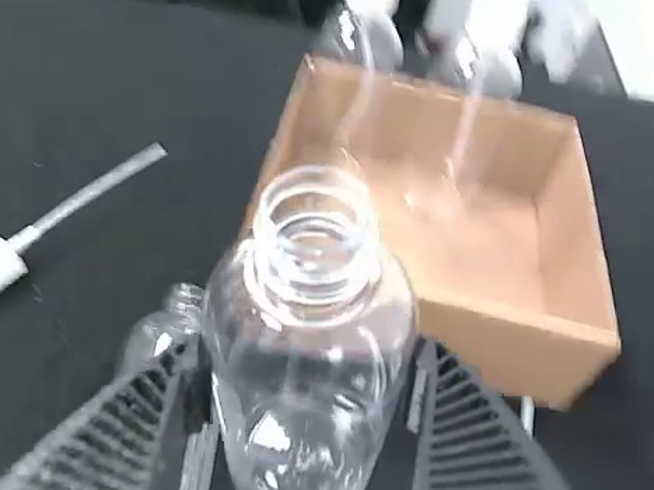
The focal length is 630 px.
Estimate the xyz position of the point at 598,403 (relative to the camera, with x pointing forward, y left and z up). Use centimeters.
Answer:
(28.7, -11.6, -6.8)

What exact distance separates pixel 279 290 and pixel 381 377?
0.091ft

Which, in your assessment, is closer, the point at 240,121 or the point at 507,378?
the point at 507,378

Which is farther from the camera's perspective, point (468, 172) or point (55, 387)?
point (468, 172)

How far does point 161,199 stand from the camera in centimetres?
31.6

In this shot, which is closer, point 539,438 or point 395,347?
point 395,347

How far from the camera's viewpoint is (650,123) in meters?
0.424

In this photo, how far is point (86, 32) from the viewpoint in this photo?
0.391 metres

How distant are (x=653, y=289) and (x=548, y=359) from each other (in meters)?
0.106

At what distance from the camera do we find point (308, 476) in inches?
5.42

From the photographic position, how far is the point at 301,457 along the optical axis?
13.4 centimetres

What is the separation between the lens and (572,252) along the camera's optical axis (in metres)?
0.299

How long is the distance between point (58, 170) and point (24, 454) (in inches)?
5.80

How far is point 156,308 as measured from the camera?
281 millimetres

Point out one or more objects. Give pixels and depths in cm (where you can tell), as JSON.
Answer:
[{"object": "clear open-necked bottle", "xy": [317, 335]}, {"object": "cardboard box", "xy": [504, 335], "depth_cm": 25.7}]

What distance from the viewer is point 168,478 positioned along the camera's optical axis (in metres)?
0.101

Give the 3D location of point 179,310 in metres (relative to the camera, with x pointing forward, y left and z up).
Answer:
(0.264, 0.062, -0.027)

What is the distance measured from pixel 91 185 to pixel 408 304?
0.236m
